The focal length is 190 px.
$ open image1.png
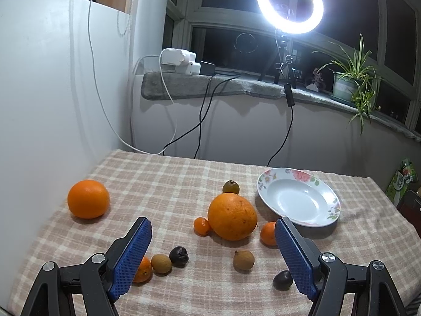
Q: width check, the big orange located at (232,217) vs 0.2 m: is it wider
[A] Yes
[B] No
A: B
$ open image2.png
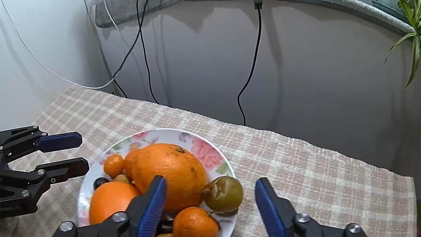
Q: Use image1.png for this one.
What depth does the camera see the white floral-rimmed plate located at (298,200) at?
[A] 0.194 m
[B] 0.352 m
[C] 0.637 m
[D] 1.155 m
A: B
